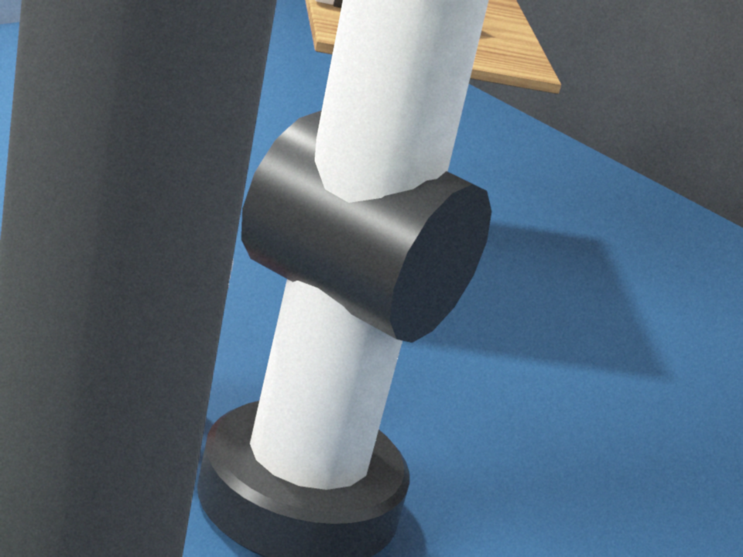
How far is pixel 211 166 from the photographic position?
0.35m

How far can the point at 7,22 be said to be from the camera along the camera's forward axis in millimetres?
1362

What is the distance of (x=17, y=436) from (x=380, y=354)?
404 mm

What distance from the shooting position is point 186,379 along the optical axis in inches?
15.19

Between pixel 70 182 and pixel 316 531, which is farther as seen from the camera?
pixel 316 531

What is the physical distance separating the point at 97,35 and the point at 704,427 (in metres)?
0.75

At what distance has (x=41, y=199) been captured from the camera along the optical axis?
0.36 metres

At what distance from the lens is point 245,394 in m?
0.94

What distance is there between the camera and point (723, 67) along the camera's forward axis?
130.8 centimetres

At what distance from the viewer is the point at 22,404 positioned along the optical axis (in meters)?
0.38

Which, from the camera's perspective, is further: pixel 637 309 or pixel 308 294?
pixel 637 309

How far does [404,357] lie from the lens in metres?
1.02

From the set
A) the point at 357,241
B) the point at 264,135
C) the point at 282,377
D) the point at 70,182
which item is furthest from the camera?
the point at 264,135

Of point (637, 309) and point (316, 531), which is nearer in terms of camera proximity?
point (316, 531)

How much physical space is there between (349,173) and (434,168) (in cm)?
3.9

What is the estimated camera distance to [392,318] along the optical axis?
2.423 feet

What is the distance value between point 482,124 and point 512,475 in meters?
0.54

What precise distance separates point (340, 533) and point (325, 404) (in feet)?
0.22

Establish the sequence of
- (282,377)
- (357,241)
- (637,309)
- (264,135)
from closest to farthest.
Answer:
(357,241) → (282,377) → (637,309) → (264,135)

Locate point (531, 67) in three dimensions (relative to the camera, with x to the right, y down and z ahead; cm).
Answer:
(10.2, -13.4, 102.8)

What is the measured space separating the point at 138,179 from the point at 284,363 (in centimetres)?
44.6

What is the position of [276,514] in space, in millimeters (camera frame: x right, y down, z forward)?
(-47, 116, 792)

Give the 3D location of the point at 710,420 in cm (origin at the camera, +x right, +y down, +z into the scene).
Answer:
(21.7, 9.1, 103.3)
